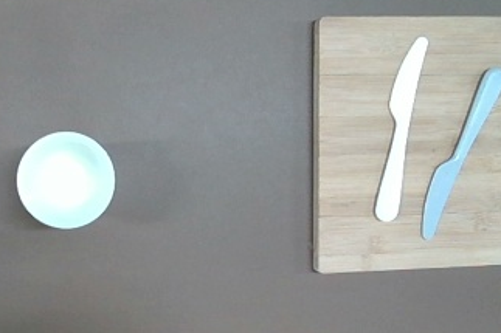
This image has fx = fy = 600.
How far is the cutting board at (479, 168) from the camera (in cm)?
57.3
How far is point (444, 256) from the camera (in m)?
0.593
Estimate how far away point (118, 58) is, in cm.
54.0
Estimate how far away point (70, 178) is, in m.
0.482
